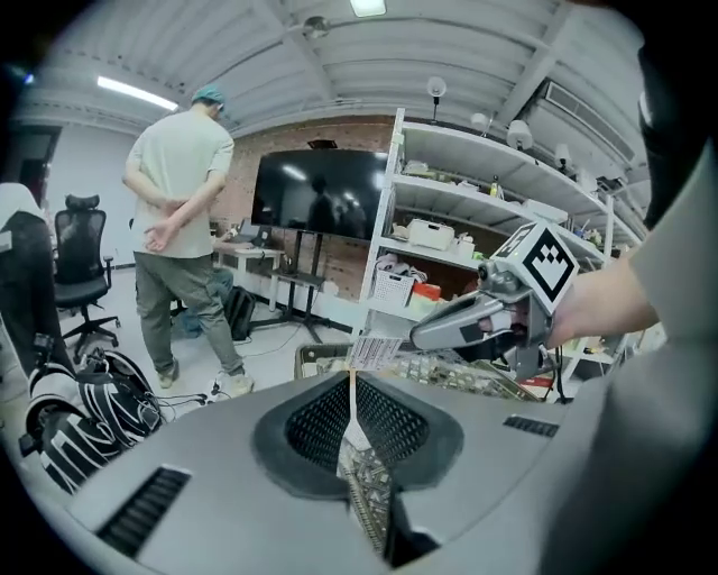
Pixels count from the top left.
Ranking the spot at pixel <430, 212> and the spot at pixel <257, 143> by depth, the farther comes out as the spot at pixel <257, 143>.
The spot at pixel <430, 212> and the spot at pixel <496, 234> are 0.72 m apart.
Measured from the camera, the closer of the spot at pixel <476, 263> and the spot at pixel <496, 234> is the spot at pixel <476, 263>.
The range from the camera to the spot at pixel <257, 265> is 2.10 m.
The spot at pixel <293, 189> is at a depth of 1.29 m.
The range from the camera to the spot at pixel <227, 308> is 1.35 m.
